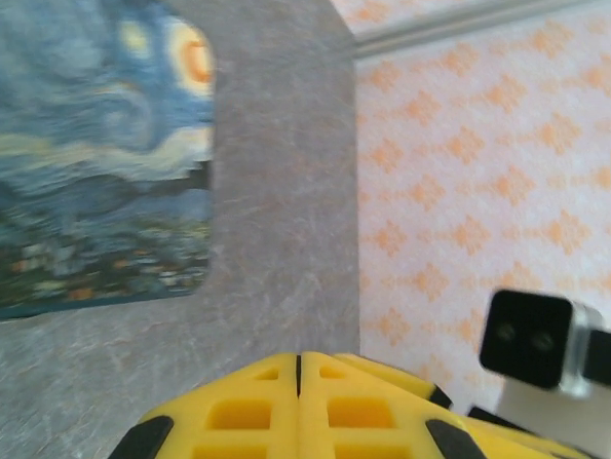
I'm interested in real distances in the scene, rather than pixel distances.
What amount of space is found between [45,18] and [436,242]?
60.0 cm

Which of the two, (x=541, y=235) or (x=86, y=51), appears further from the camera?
(x=541, y=235)

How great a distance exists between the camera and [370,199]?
0.694 metres

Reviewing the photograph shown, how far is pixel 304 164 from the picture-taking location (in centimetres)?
46.8

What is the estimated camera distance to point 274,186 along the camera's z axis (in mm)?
403

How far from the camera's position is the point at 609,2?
0.562 m

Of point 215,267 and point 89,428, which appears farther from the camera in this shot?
point 215,267

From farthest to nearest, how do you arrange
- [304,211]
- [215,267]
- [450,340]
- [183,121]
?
[450,340], [304,211], [215,267], [183,121]

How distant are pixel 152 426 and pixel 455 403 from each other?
0.645 meters

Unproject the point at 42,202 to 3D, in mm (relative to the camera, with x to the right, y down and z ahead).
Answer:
(-82, -8, 123)

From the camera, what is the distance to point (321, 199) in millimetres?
511

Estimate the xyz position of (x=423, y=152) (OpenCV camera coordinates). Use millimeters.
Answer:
(193, -126, 663)

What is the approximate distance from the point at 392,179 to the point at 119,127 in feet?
1.890

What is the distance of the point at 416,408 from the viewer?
0.221 feet

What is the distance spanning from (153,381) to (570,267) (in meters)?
0.557

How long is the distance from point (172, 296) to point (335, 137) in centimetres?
43.4

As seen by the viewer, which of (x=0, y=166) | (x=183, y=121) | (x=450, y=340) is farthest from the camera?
(x=450, y=340)

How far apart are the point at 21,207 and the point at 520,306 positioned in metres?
0.206

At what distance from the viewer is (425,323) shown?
63.9 centimetres

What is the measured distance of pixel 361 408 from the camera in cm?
7.2

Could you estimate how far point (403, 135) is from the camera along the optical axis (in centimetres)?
68.1

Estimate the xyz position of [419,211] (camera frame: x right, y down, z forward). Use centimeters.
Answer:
(18.4, -3.0, 65.9)

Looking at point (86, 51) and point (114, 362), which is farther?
point (114, 362)
